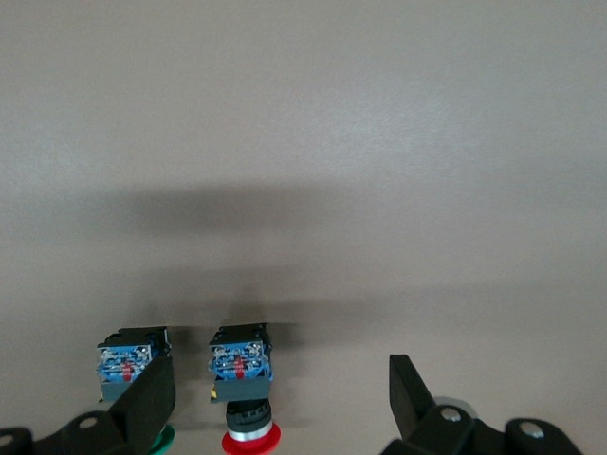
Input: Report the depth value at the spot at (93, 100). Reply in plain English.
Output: Maybe 22.9 cm.
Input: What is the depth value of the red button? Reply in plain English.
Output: Its depth is about 22.9 cm.
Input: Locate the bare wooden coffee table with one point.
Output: I can't tell, because I don't see any bare wooden coffee table.
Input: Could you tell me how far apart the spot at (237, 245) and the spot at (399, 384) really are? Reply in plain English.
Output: Looks like 14.5 cm.
